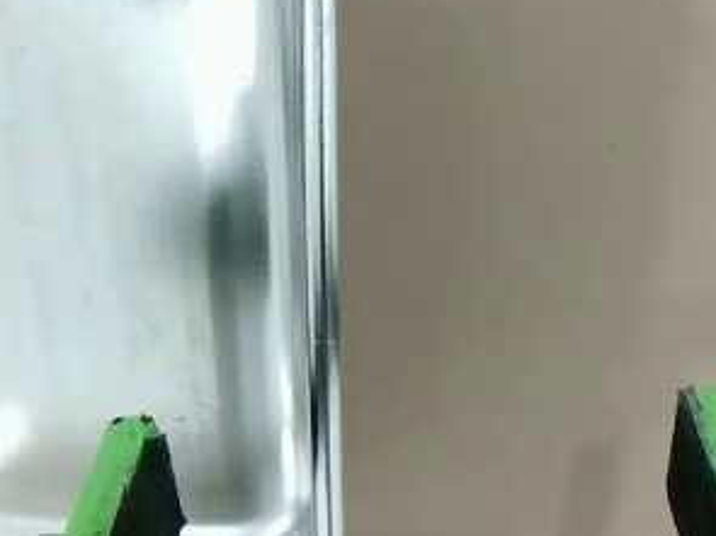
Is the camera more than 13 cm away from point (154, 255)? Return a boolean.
True

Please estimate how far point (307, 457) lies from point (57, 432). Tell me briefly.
About 5.9 cm apart.

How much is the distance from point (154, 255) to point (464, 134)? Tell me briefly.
~6.7 cm

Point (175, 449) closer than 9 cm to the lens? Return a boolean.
False

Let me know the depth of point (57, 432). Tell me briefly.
About 19.7 cm.

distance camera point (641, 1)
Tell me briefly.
Approximately 15.7 cm.

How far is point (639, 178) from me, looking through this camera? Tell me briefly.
Its depth is about 17.1 cm.

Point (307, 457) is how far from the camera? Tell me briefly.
Its depth is about 19.5 cm.

